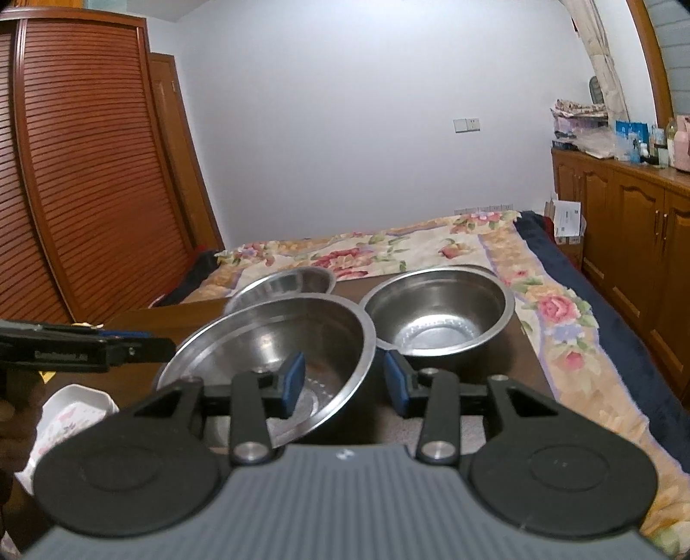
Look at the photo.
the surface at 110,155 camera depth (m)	0.9
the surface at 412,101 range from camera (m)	1.7
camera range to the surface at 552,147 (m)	1.6
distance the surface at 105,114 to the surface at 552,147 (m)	2.4
